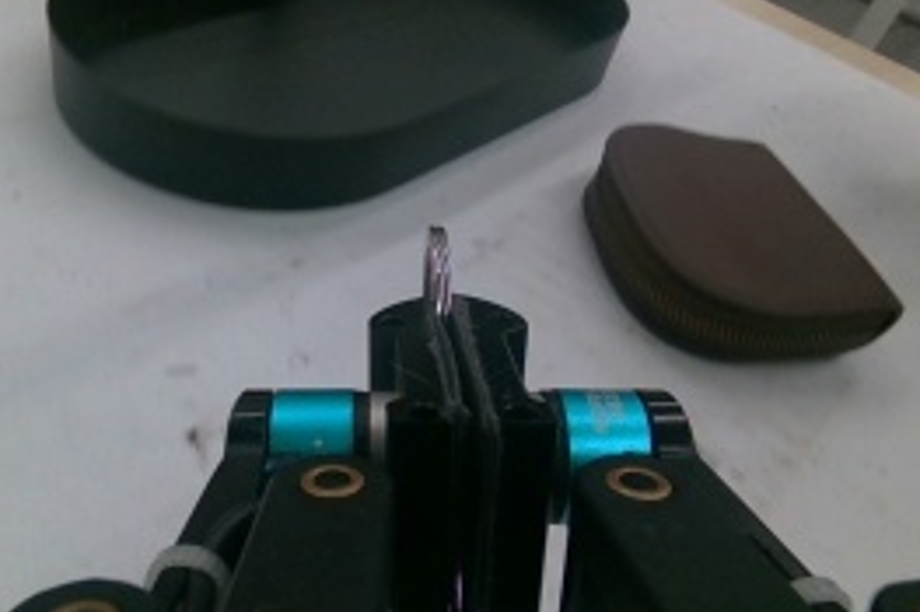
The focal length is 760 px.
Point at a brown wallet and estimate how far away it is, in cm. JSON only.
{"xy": [743, 278], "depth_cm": 23.9}
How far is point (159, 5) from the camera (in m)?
0.333
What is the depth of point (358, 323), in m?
0.233
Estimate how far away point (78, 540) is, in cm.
17.0
